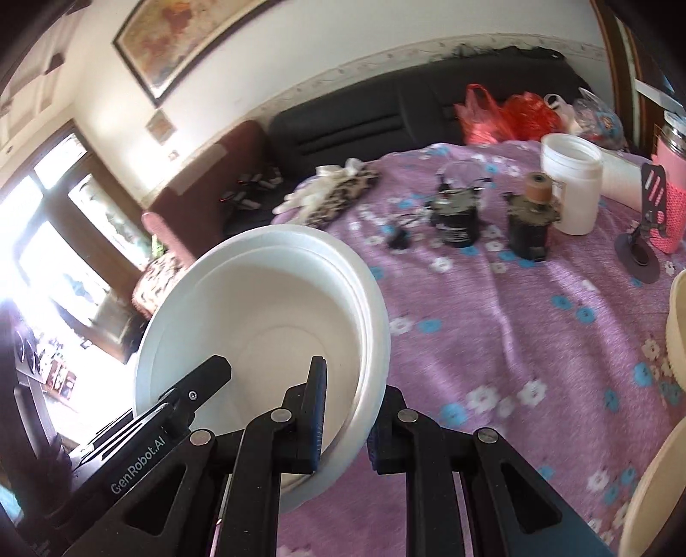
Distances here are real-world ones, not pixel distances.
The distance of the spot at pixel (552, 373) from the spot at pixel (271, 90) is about 6.1 feet.
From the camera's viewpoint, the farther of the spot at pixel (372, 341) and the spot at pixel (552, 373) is the spot at pixel (552, 373).
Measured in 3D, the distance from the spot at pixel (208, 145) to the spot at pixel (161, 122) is 1.9 feet.
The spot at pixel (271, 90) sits 4.1 feet from the camera.
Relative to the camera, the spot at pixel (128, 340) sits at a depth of 7.2 feet.
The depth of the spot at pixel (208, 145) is 5.6 feet.
